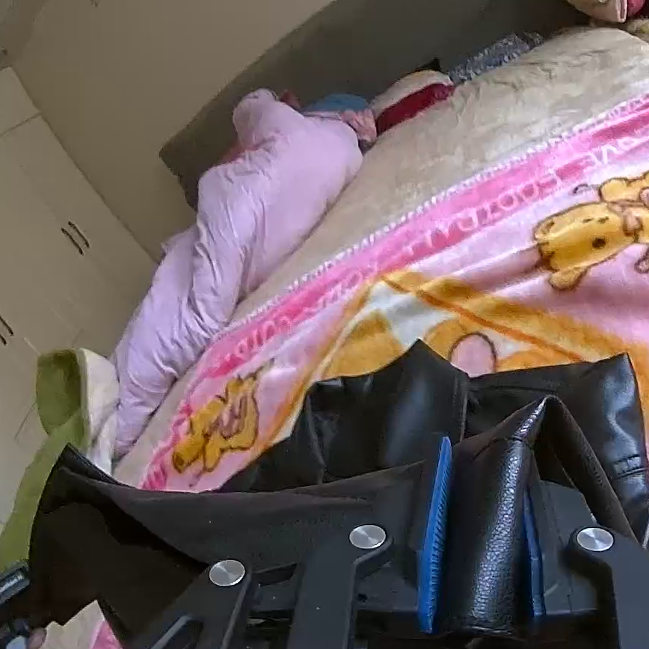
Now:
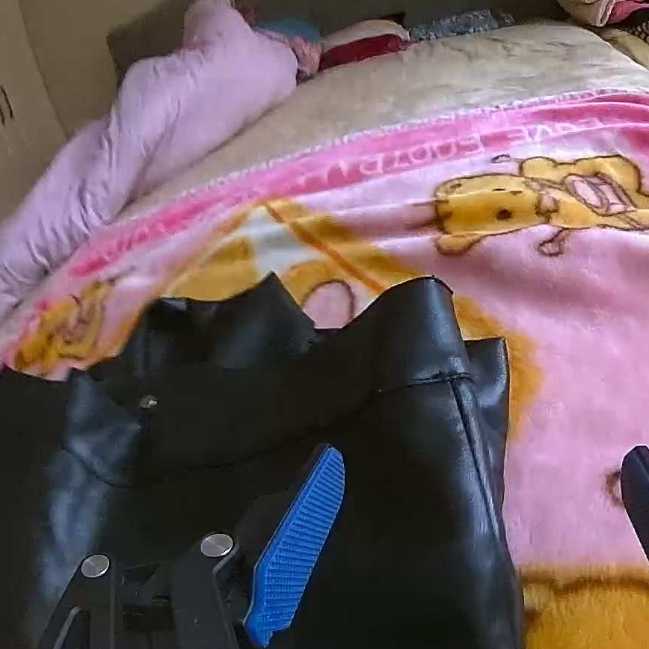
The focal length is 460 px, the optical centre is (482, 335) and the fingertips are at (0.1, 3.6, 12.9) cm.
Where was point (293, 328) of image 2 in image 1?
[452, 384]
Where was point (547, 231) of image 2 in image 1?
[639, 250]
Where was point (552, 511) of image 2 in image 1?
out of view
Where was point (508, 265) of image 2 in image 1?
[614, 289]
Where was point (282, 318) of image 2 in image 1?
[440, 377]
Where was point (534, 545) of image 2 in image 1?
out of view
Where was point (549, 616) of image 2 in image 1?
out of view
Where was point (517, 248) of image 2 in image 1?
[618, 272]
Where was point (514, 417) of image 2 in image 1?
[647, 412]
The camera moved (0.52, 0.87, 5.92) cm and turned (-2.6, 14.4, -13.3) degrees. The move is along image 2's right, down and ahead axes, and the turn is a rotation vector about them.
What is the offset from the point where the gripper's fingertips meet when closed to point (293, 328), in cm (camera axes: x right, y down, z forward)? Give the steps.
Same point in image 1: (452, 384)
Lens distortion: too large to triangulate
Estimated depth ≈ 27.4 cm
Right of the camera ≈ -11.9 cm
Down from the camera ≈ -0.4 cm
From the fingertips = (right, down, depth) - fingertips = (-11.9, -0.4, 27.4) - (0.1, 3.6, 12.9) = (-12.0, -4.0, 14.5) cm
Between the fingers? no
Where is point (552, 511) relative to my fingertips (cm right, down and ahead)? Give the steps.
Same point in image 1: out of view, so can't triangulate
Estimated depth ≈ 18.3 cm
Right of the camera ≈ 3.0 cm
Down from the camera ≈ 7.4 cm
From the fingertips = (right, down, depth) - fingertips = (3.0, 7.4, 18.3) - (0.1, 3.6, 12.9) = (2.9, 3.8, 5.4) cm
Between the fingers? no
